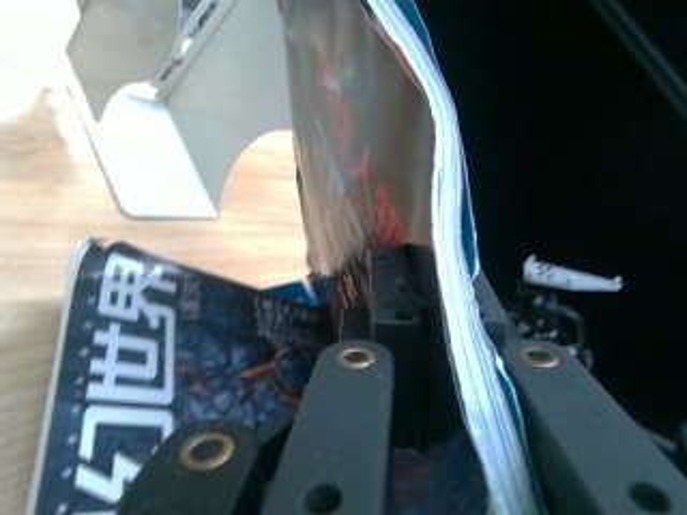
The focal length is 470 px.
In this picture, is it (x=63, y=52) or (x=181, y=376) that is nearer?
(x=181, y=376)

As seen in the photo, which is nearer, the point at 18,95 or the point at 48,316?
the point at 48,316

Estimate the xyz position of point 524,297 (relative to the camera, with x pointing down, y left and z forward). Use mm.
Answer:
(35, -162, 407)

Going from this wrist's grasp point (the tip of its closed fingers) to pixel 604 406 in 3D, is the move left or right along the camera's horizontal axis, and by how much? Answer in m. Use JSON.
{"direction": "right", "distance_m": 0.018}

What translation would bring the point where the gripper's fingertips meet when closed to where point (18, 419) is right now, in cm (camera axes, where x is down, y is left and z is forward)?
(7.3, 17.8, 12.8)

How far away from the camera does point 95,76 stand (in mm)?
348

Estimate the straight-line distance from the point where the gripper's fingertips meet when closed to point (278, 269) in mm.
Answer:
336

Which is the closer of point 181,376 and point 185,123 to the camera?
point 181,376

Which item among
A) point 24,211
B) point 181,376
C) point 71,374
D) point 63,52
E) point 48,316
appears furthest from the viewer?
point 63,52

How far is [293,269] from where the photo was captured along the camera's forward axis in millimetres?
455

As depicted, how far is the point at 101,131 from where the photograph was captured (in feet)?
1.240

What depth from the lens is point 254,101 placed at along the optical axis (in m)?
0.385

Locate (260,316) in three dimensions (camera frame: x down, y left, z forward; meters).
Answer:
(0.040, 0.055, 0.318)

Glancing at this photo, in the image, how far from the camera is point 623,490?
0.155 ft

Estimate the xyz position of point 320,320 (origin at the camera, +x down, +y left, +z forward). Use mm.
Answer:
(48, 17, 357)

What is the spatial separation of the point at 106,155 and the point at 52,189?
0.059 m

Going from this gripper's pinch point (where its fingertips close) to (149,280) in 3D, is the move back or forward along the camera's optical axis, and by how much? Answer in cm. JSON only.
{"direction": "forward", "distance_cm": 16.0}

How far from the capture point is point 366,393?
0.211 ft

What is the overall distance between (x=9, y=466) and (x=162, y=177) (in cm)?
23.8

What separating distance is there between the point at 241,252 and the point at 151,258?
5.49 inches

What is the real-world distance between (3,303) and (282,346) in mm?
158

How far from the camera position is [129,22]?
31.7 centimetres

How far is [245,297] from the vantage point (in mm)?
317

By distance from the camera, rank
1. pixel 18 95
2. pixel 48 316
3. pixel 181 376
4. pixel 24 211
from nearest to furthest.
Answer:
pixel 181 376 → pixel 48 316 → pixel 24 211 → pixel 18 95

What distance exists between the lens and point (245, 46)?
15.21 inches

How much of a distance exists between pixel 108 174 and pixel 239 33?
0.512 ft

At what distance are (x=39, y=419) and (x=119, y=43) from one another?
0.243 meters
